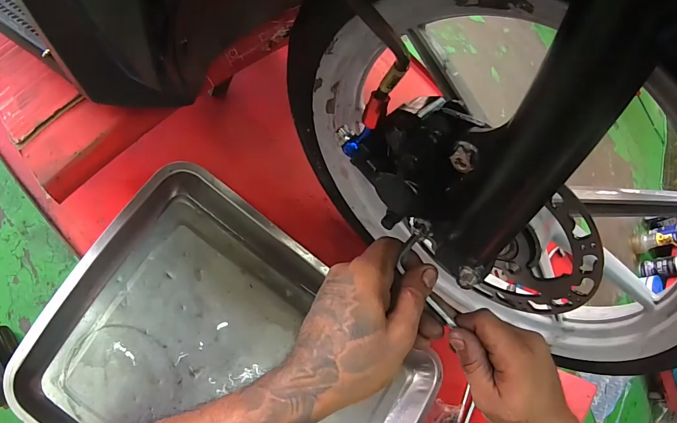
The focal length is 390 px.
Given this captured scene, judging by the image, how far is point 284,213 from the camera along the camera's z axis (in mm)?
507

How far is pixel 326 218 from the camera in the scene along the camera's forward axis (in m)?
0.52

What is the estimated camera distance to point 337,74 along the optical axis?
1.004 feet

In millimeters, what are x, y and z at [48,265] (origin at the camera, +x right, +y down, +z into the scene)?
(-453, 71, 488)

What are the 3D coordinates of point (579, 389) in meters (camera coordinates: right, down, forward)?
(0.426, 0.289, 0.535)

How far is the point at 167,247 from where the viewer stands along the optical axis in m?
0.42

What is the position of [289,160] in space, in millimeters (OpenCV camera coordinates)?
(-65, -68, 516)

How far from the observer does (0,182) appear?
0.48 meters

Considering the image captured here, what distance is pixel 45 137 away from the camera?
25.6 centimetres

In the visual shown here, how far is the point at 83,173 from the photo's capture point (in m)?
0.28

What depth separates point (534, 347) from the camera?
25.1 cm

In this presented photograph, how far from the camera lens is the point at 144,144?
45.1 cm
